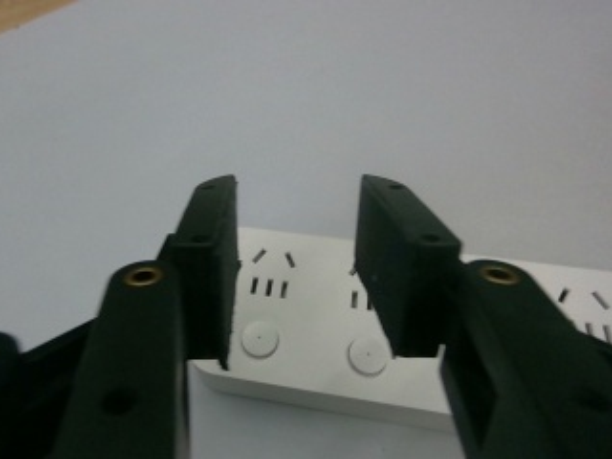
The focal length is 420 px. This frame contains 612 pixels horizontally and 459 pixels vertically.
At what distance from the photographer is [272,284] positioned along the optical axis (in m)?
0.176

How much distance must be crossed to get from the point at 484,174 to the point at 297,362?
159 millimetres

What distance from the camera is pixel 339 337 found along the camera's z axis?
165mm

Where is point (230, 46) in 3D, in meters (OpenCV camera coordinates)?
(-0.057, -0.138, 0.309)

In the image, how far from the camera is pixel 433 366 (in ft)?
0.526

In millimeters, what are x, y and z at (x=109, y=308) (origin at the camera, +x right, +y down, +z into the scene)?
(-32, 13, 65)

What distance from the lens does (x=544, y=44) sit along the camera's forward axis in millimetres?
308

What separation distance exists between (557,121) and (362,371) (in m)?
0.211

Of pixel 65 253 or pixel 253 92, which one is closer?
pixel 65 253

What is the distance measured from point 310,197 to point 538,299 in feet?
0.553

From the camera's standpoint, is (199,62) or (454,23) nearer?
(199,62)

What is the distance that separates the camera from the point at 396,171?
24.7 centimetres

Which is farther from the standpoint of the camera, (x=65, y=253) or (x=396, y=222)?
(x=65, y=253)

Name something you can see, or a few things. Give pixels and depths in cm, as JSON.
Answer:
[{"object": "power strip", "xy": [314, 335], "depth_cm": 16.5}]

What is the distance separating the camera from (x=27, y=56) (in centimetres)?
30.5

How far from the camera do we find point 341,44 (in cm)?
30.9

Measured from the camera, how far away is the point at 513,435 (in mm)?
60

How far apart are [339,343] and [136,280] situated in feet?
0.347
